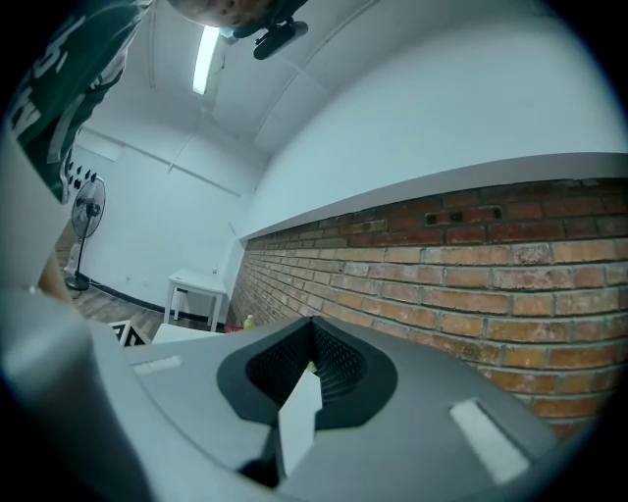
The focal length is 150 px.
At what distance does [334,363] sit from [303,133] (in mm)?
1838

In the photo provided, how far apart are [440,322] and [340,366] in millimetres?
392

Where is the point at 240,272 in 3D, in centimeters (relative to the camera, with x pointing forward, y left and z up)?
(195.4, 102.4, -35.4)

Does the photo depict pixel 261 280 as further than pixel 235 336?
Yes

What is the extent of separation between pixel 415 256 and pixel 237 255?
88.87 inches

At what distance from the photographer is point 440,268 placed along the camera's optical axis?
0.33 meters

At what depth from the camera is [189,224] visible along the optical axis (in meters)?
1.80

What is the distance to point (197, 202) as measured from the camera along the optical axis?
1865 millimetres

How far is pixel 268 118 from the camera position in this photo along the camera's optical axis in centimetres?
174.0

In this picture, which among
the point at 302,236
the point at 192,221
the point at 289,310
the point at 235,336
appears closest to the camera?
the point at 235,336

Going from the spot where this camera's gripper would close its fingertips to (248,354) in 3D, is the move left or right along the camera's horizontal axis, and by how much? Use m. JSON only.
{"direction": "left", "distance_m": 0.025}

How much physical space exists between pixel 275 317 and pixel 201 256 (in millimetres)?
1761

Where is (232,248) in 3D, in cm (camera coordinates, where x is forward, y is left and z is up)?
(208.7, 123.7, -2.3)

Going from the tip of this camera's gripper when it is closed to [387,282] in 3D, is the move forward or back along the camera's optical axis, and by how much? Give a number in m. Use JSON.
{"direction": "forward", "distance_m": 0.334}

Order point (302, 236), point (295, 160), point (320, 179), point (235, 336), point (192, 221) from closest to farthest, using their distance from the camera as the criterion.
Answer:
point (235, 336) → point (320, 179) → point (302, 236) → point (295, 160) → point (192, 221)

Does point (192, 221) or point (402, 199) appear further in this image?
point (192, 221)

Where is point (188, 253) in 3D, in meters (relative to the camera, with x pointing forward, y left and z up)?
(1.784, 1.813, -0.094)

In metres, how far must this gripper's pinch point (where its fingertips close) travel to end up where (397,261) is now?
0.43

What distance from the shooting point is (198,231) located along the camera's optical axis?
6.159ft

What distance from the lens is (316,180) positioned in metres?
0.74

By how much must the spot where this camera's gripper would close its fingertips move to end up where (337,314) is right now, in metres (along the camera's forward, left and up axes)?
(0.440, -0.099, -0.211)

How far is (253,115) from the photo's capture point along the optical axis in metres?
1.79

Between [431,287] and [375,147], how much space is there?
51.4 cm

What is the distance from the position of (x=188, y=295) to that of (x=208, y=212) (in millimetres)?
1280

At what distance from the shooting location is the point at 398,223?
47.0cm

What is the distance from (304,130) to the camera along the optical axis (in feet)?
4.58

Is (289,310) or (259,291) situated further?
(259,291)
